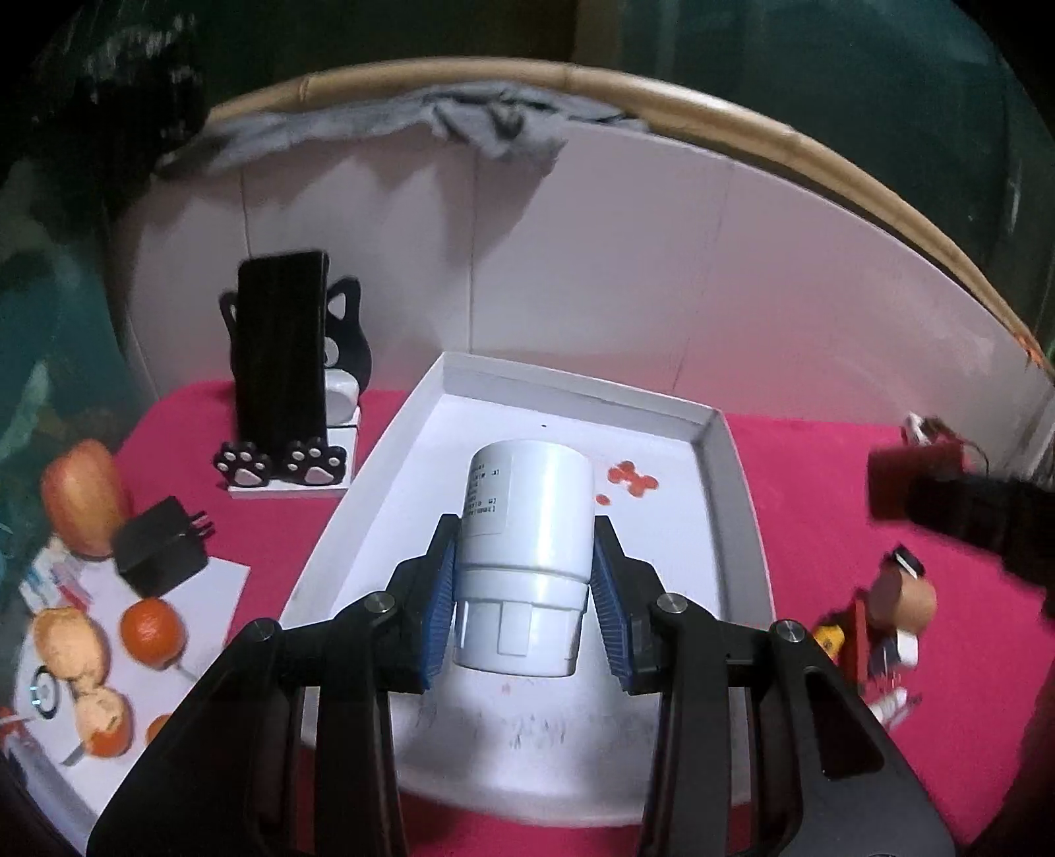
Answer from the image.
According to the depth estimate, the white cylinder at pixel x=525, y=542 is 3.6 inches from the camera.
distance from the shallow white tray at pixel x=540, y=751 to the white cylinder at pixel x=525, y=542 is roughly 5.8 inches
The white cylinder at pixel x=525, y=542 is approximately 1.3 inches in width.
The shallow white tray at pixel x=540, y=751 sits 6.1 inches from the camera.
